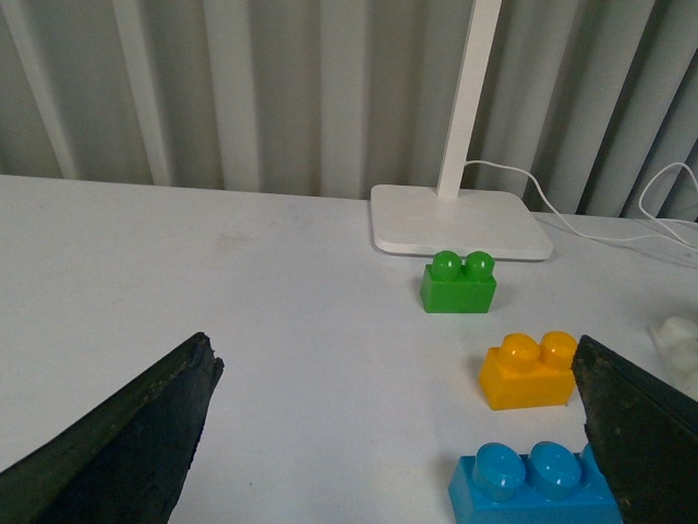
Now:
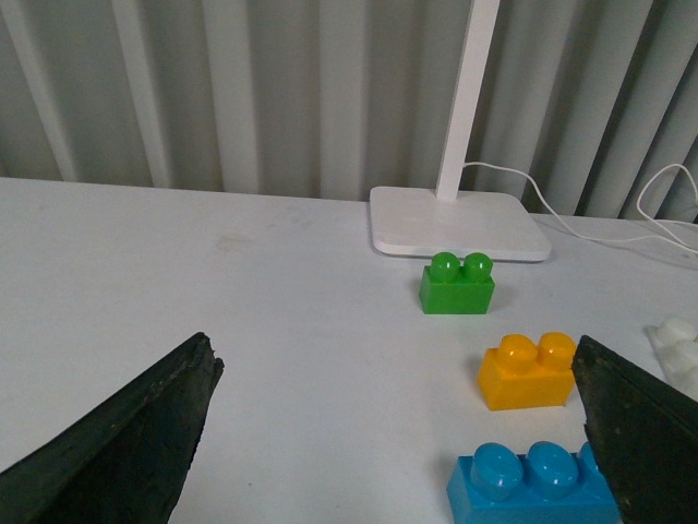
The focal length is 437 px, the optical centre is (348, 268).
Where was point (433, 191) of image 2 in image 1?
[434, 190]
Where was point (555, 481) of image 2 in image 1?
[558, 482]
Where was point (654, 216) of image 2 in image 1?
[656, 215]
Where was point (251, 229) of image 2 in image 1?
[251, 228]
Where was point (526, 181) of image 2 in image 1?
[527, 180]
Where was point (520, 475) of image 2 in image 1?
[523, 475]
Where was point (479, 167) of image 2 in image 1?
[480, 166]
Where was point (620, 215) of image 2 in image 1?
[621, 214]
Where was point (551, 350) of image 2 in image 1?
[553, 350]
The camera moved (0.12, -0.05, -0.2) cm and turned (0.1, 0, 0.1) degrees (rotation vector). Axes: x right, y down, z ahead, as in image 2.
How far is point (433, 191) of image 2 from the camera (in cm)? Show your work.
In image 1: (434, 190)
Lens distortion: small
Corrected for the turn = (434, 190) rotated by (-0.1, 0, -0.1) degrees = (434, 191)
Parallax in x = 434 - 433 = 1 px, too small to triangulate
Depth by eye ≈ 63.5 cm
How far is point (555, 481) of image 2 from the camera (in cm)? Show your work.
In image 1: (558, 482)
Lens distortion: small
Corrected for the turn = (558, 482) rotated by (-0.1, 0, -0.1) degrees = (559, 483)
Parallax in x = 559 - 555 = 4 px, too small to triangulate
Depth by eye ≈ 23.3 cm
